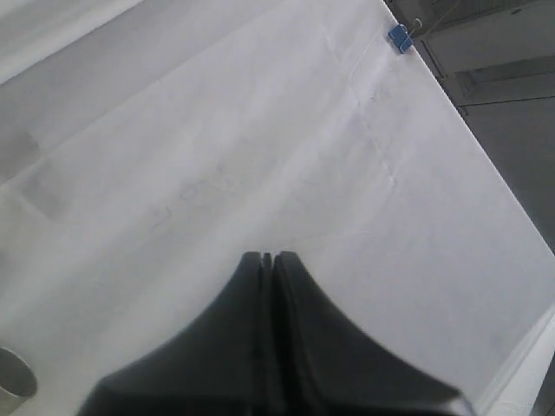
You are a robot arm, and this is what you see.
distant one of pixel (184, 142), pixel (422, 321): pixel (422, 321)
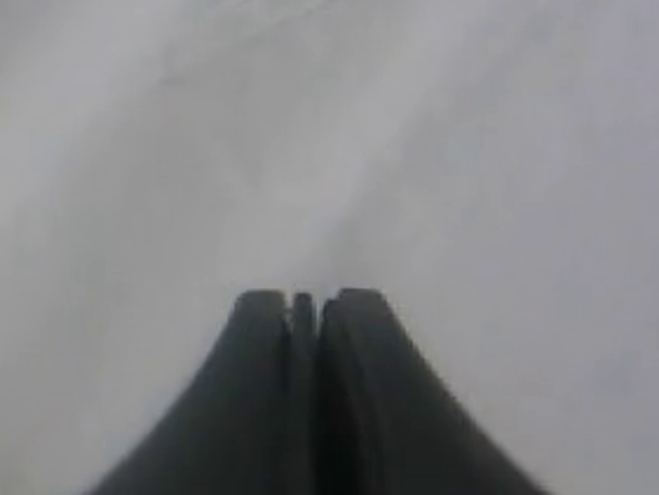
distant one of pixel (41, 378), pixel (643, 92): pixel (643, 92)
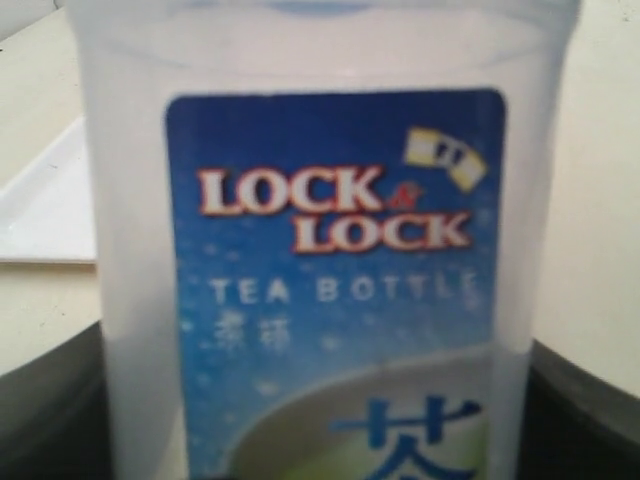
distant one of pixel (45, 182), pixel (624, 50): pixel (624, 50)
